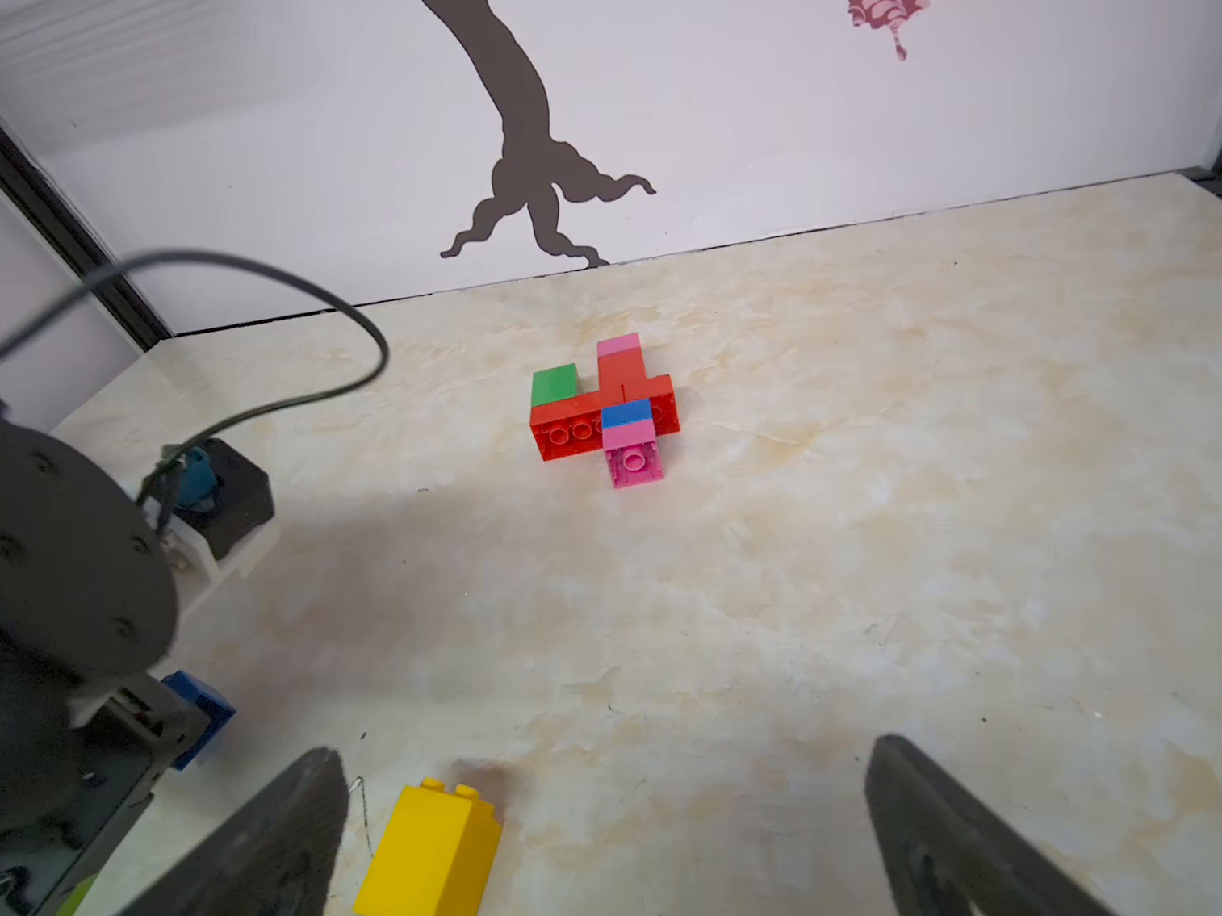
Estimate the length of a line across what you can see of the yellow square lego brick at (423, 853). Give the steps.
Actual size ~ 4.2 cm
Edge pixels: (382, 838), (487, 878)
Size in the image = sqrt((487 - 382)**2 + (878 - 838)**2) = 112 px
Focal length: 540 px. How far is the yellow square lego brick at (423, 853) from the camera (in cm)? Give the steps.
Distance from the camera = focal length * actual size / size in the image = 540 * 4.2 / 112 = 20.2 cm
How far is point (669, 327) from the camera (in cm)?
46.0
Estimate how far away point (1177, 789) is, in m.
0.183
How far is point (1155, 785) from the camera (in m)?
0.185
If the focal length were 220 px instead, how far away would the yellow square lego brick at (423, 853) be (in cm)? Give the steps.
Distance from the camera = focal length * actual size / size in the image = 220 * 4.2 / 112 = 8.2 cm
